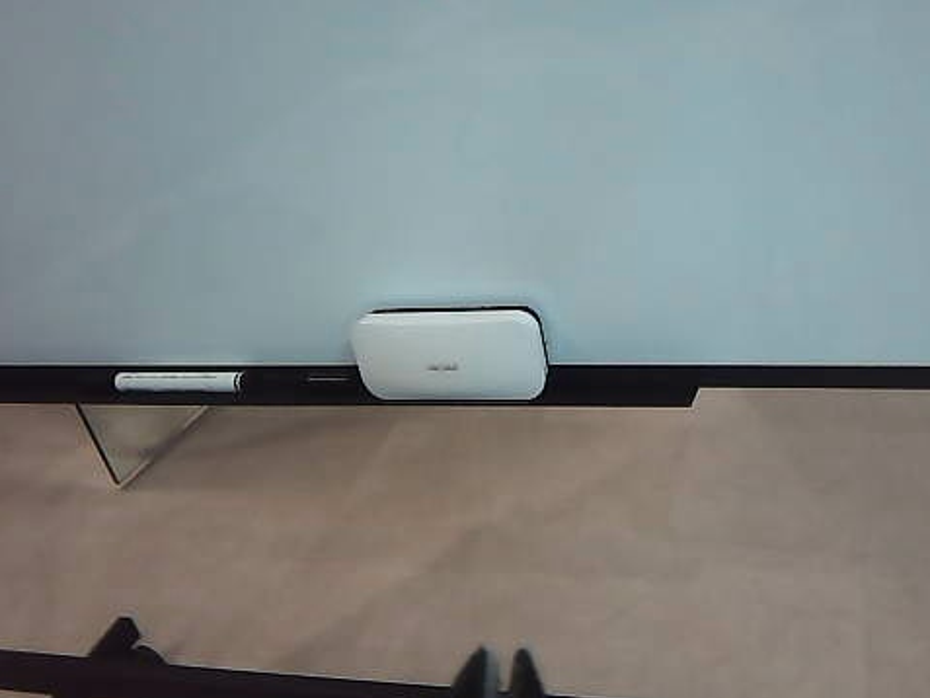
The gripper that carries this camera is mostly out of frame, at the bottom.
With 0.18 m more along my pointing direction, would I still be short of the whiteboard located at column 576, row 90? Yes or no?
Yes.
